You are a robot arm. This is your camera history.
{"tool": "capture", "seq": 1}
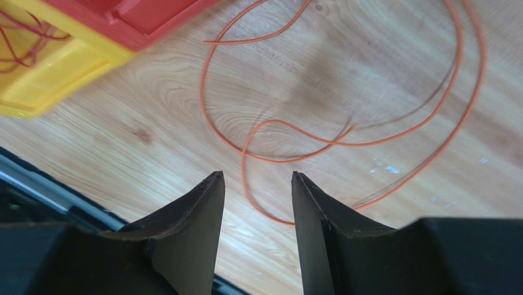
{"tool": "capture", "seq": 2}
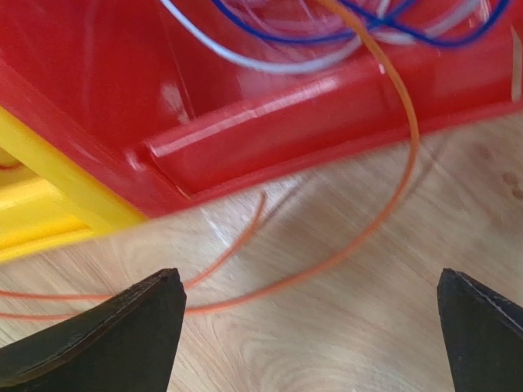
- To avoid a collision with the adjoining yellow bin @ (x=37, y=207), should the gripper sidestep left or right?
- right
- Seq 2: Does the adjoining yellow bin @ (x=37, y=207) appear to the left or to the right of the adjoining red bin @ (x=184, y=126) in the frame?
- left
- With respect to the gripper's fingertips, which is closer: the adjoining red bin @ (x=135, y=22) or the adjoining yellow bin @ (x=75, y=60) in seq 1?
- the adjoining red bin
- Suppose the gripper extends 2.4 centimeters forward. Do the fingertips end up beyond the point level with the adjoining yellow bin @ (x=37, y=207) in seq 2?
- yes
